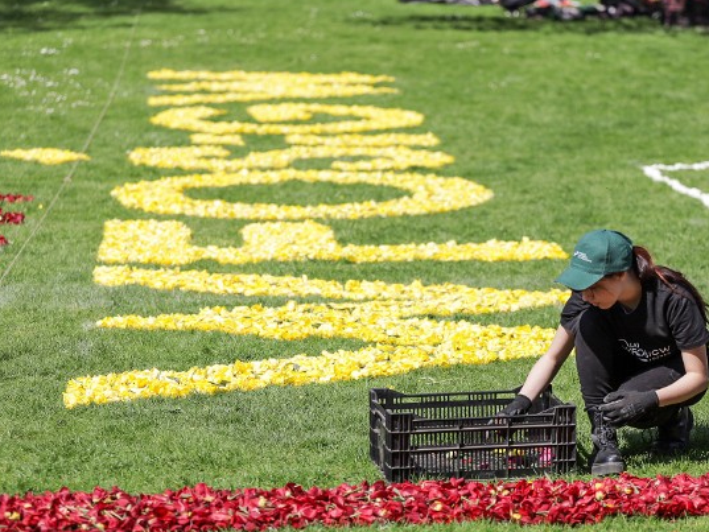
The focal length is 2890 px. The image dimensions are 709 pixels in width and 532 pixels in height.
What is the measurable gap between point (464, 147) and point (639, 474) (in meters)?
26.5

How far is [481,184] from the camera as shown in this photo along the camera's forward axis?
37.2m

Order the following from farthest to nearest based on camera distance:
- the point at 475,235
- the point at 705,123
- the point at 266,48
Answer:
the point at 266,48 > the point at 705,123 > the point at 475,235

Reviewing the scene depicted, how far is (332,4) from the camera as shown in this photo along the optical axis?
72824 millimetres

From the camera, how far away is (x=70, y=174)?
36838 mm

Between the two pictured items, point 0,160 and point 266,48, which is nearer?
point 0,160

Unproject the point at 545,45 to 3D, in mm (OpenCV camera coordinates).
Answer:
(3815, -4393, 57543)

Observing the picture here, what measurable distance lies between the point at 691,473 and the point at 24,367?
20.9ft

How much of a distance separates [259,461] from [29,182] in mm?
19704

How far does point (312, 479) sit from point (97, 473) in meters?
1.22

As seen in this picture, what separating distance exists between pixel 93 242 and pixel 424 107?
1876 centimetres

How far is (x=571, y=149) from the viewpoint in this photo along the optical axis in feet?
137

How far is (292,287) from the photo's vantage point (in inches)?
1033

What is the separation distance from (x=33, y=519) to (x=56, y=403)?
529 centimetres

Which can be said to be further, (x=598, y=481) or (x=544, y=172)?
(x=544, y=172)

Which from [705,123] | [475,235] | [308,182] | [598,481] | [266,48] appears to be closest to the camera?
[598,481]

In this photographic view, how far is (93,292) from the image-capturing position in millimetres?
25735

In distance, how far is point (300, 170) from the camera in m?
38.4

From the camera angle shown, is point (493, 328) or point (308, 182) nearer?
point (493, 328)

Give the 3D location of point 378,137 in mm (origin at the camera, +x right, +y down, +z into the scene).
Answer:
(356, -1920, 43313)

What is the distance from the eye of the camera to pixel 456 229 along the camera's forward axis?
3176cm

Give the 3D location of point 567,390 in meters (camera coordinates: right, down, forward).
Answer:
(1.46, 0.85, 19.86)

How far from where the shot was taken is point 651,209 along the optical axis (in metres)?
33.9
